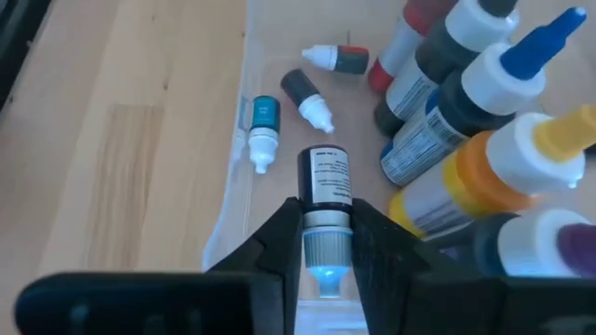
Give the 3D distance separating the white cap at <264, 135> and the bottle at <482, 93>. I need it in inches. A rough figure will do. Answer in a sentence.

The 3D distance between the white cap at <264, 135> and the bottle at <482, 93> comes to 4 inches.

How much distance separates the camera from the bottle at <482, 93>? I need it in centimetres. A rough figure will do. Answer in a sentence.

The camera is separated from the bottle at <482, 93> by 12 centimetres.

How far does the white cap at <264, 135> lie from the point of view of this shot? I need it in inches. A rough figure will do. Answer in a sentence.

The white cap at <264, 135> is at a depth of 7 inches.

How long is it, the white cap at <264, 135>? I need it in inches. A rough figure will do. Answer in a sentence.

Measured along its longest side, the white cap at <264, 135> is about 1 inch.

